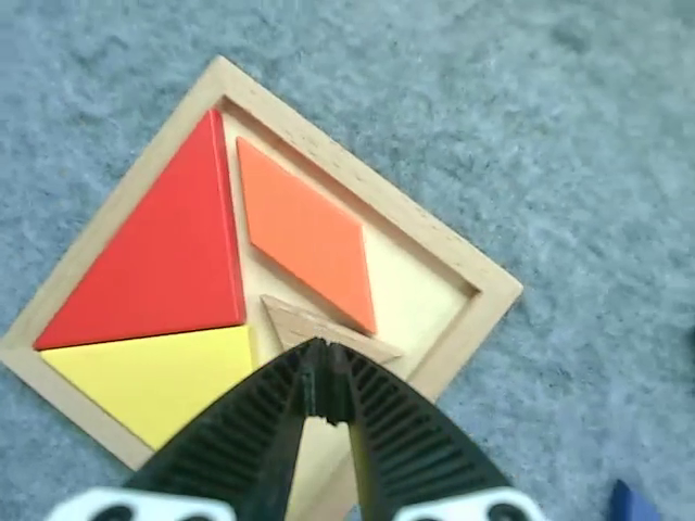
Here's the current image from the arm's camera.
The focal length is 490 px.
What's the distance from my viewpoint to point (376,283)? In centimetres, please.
15.9cm

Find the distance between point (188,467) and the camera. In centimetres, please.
8.2cm

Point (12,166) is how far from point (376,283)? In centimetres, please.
13.2cm

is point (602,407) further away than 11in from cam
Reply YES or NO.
NO

